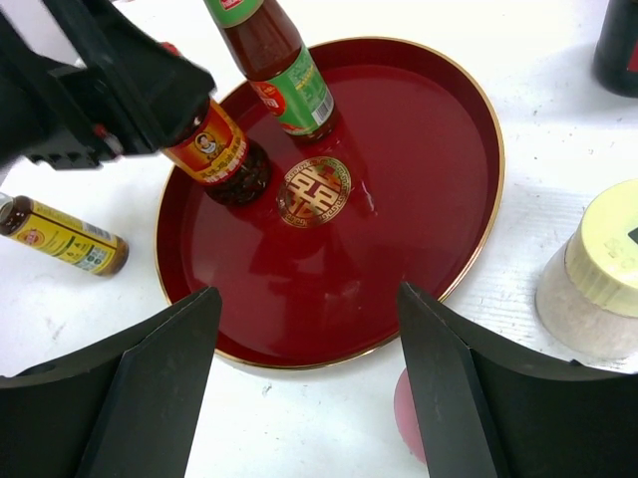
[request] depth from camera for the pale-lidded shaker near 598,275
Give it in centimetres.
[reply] 14.7
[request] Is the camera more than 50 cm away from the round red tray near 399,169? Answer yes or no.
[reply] No.
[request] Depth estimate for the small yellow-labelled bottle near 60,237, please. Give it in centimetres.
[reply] 34.4
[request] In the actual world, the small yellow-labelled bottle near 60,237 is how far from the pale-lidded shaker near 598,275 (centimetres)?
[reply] 39.0
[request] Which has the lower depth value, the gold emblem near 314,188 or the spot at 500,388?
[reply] spot at 500,388
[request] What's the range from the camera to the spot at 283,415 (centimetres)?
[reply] 27.4
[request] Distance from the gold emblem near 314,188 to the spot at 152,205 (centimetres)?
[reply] 19.4
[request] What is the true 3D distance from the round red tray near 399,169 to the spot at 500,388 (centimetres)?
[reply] 26.4
